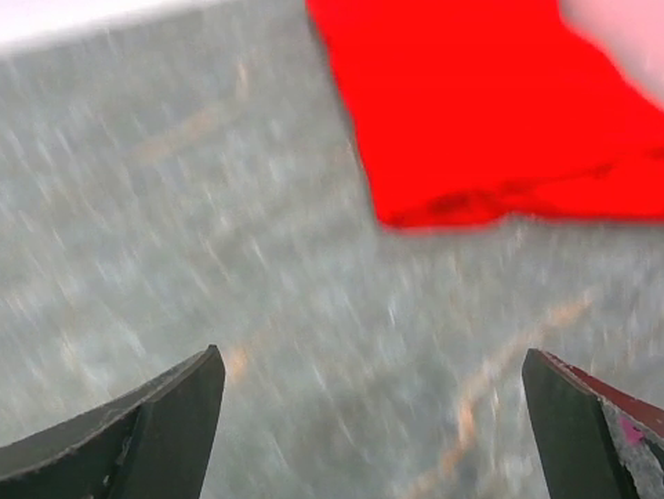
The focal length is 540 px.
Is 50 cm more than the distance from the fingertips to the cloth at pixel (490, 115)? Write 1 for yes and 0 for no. 1
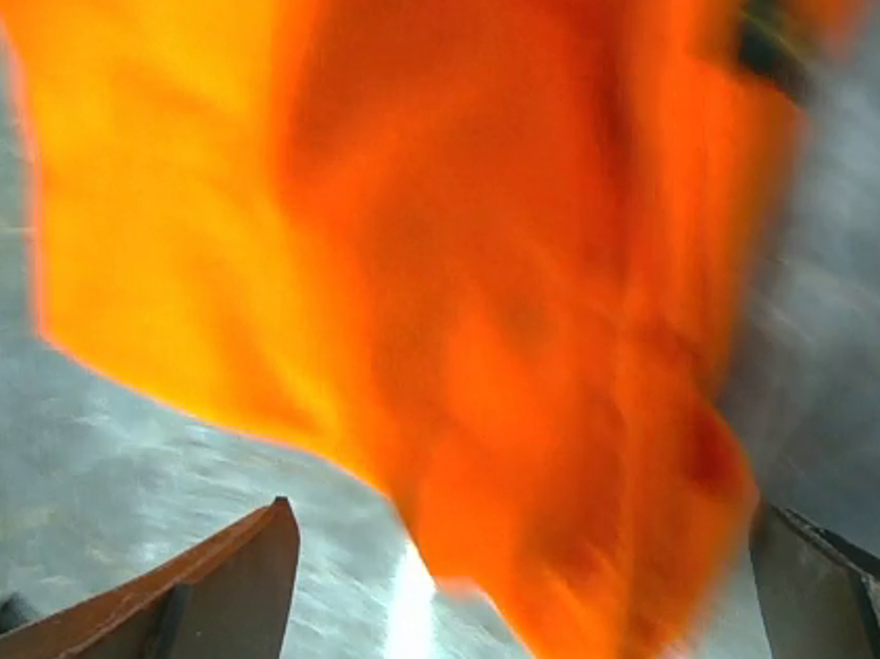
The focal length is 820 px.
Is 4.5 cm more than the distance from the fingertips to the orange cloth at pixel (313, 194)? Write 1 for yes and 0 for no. 0
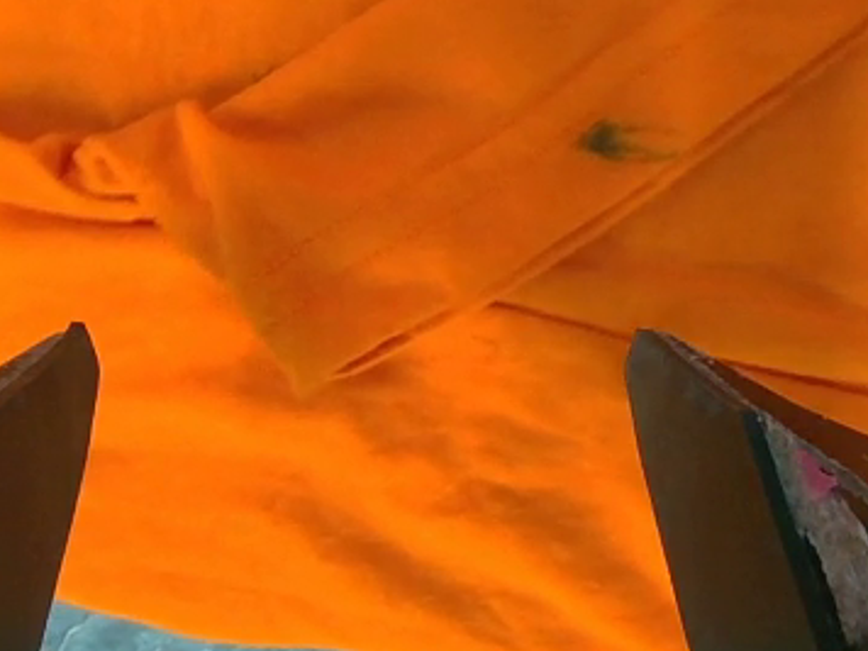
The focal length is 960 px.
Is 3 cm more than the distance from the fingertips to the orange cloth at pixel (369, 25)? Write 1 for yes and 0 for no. 0
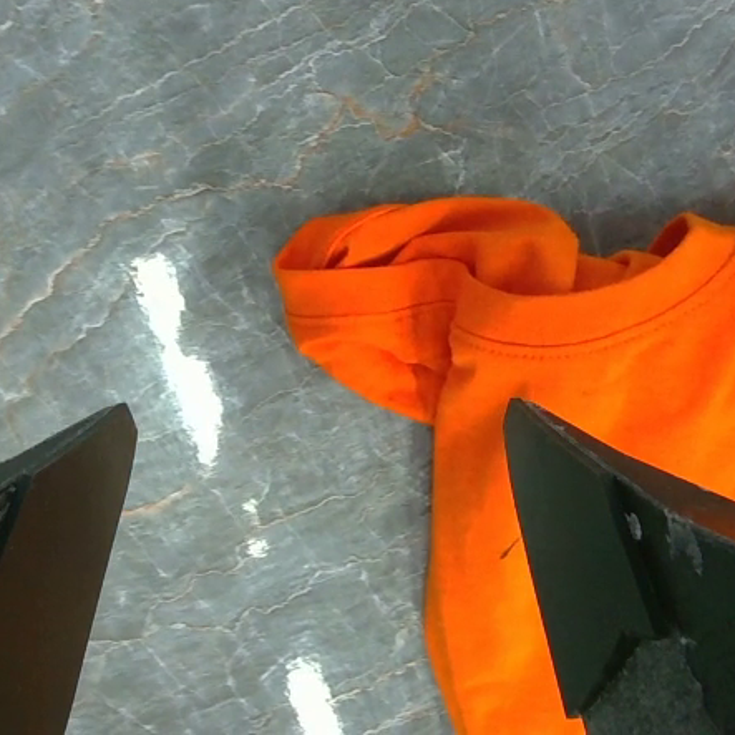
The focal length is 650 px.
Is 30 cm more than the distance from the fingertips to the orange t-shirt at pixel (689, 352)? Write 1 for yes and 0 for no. 1
